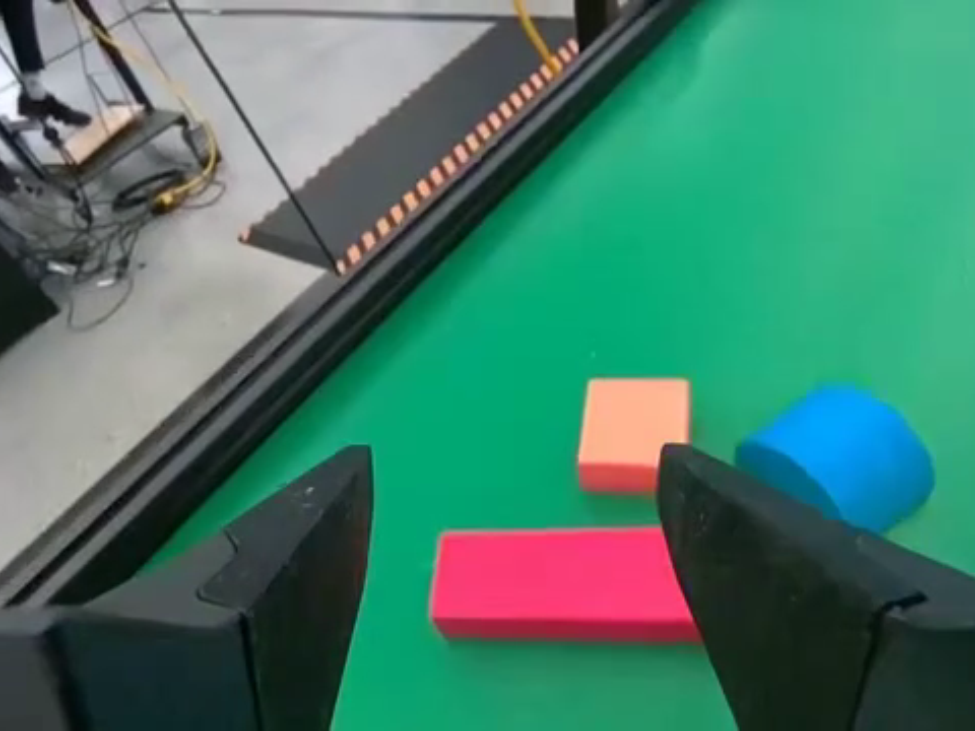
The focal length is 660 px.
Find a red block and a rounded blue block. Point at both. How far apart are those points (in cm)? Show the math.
Red block: pixel (527, 585), depth ≈ 16.4 cm
Rounded blue block: pixel (839, 453), depth ≈ 15.9 cm
Offset in the image plane ≈ 8.3 cm
Depth offset = 16.4 − 15.9 = 0.5 cm
Total distance = √(offset in the image plane² + depth offset²) = √(8.3² + 0.5²) = 8.3 cm
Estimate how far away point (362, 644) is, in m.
0.181
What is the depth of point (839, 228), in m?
0.237
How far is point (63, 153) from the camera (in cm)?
257.9
